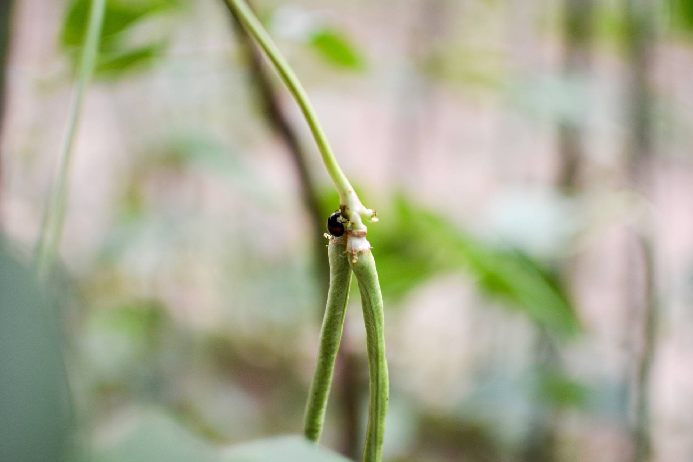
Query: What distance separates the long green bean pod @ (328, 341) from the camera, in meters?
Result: Roughly 0.253 m.
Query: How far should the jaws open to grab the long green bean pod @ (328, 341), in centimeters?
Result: My estimate is 0.7 cm.
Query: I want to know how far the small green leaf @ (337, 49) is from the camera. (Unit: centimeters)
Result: Somewhere near 49.0 cm.
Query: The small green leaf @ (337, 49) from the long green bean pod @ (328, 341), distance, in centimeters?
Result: That's roughly 28.9 cm.
